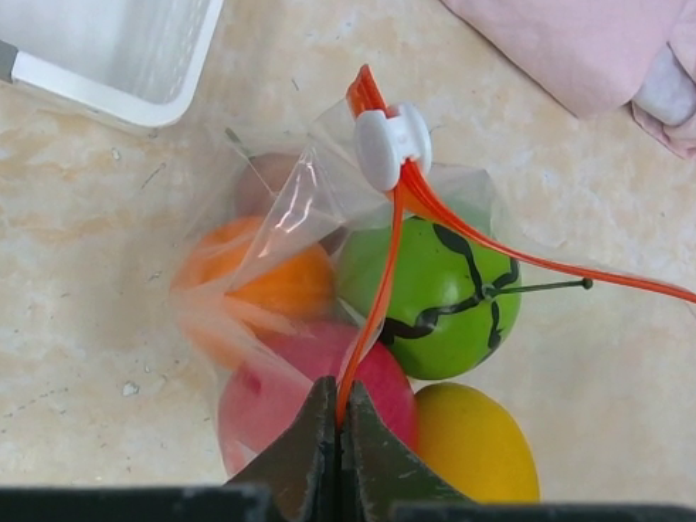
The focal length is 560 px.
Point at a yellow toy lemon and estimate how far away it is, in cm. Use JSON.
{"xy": [472, 441], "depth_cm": 22.6}
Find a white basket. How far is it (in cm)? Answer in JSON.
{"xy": [112, 46], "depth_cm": 29.2}
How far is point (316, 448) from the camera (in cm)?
9.4
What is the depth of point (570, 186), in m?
0.438
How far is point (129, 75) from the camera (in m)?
0.296
